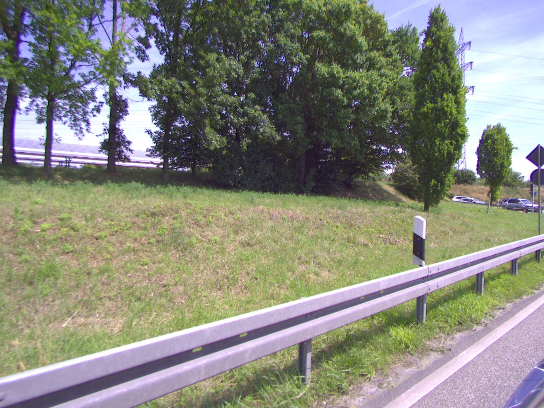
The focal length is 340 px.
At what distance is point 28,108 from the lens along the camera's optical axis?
1712 cm

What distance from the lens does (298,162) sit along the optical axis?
753 inches

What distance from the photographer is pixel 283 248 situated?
25.0 ft

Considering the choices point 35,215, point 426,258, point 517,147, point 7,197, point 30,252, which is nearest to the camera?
point 30,252

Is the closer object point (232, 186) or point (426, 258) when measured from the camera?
point (426, 258)

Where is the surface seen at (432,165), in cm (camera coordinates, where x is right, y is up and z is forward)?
(783, 179, 1637)

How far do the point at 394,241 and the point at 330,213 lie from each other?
2.19 meters

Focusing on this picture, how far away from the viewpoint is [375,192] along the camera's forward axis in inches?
1013

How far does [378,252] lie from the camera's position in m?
8.80

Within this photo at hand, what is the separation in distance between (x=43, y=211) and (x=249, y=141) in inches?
441

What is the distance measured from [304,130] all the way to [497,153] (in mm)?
24872

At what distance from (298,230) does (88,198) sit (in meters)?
5.38

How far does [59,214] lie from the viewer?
22.0 feet

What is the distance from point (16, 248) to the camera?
5.39m

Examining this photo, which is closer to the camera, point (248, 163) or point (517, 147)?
point (248, 163)

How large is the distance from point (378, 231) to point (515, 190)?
264 feet

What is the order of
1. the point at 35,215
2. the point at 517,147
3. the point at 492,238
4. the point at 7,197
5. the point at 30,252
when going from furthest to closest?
the point at 517,147, the point at 492,238, the point at 7,197, the point at 35,215, the point at 30,252

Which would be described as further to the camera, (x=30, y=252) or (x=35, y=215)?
(x=35, y=215)

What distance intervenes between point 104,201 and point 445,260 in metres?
8.65

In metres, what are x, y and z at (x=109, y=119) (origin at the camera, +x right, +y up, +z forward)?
(-7.73, 3.87, 16.05)

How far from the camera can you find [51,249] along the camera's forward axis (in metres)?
5.65

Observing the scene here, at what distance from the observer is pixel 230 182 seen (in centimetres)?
1659

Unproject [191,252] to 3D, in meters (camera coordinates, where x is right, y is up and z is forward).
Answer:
(-1.59, -0.91, 6.66)
